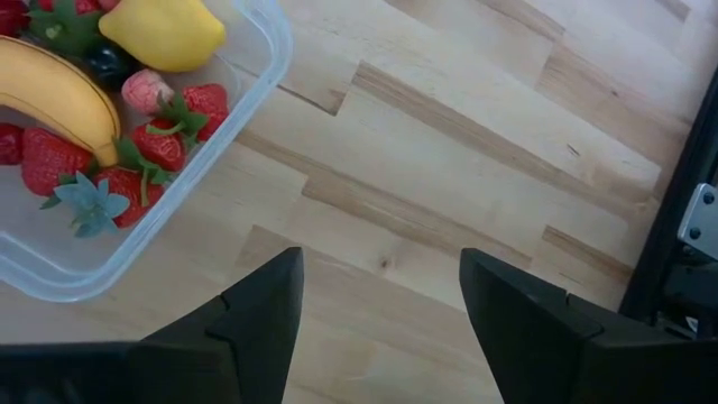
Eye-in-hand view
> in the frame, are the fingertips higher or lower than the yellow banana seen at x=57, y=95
Lower.
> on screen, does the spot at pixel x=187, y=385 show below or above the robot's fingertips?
Below.
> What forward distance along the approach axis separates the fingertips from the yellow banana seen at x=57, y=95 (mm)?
94 mm.
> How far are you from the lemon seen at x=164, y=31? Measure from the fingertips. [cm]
17.5 cm.
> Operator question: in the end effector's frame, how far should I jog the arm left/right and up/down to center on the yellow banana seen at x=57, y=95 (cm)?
Left by 16.3 cm; up by 4.2 cm.
